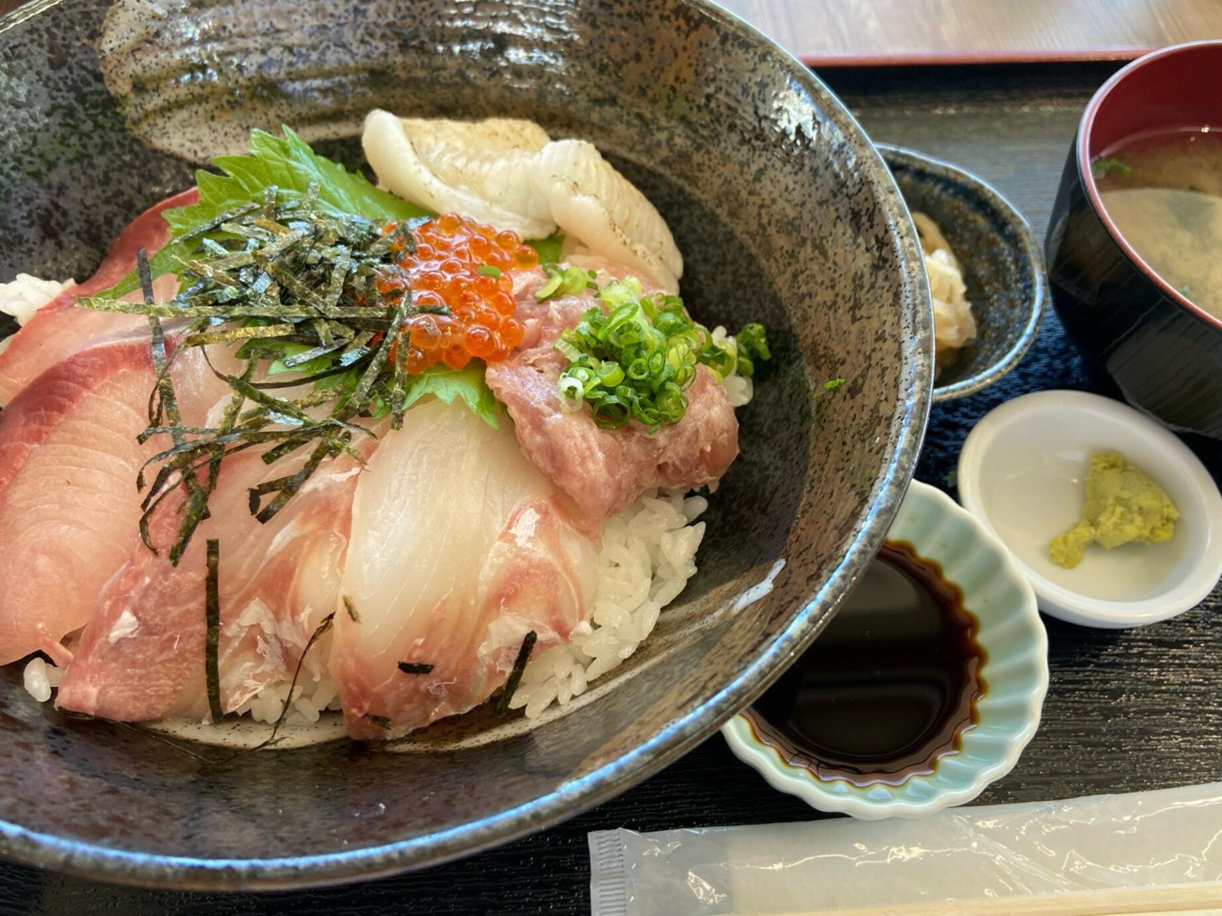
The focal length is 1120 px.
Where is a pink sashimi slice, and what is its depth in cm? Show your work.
Position in the image: (449, 571)
Endpoints: (392, 734), (501, 422)
Apparent size = √((501 − 392)² + (734 − 422)²) = 330 px
Actual size ≈ 6.6 cm
Depth = focal length × actual size / apparent size = 1120 × 6.6 / 330 = 22.4 cm
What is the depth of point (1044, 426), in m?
0.301
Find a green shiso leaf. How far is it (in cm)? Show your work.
Position in the image: (250, 191)
Endpoints: (99, 293), (413, 203)
Apparent size = √((413 − 99)² + (293 − 203)²) = 327 px
Actual size ≈ 7.7 cm
Depth = focal length × actual size / apparent size = 1120 × 7.7 / 327 = 26.4 cm
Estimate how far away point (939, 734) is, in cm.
25.2
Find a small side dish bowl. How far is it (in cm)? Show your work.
Position in the image: (998, 672)
Endpoints: (865, 818), (1009, 555)
Apparent size = √((1009 − 865)² + (818 − 555)²) = 300 px
Actual size ≈ 6.8 cm
Depth = focal length × actual size / apparent size = 1120 × 6.8 / 300 = 25.4 cm
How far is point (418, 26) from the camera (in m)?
0.288
